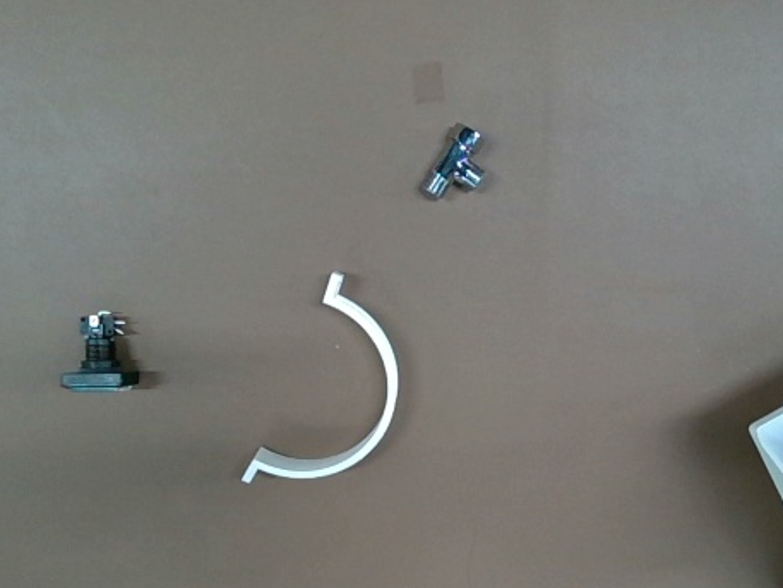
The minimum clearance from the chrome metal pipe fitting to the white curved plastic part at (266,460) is 9cm.
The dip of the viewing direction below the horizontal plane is 84 deg.
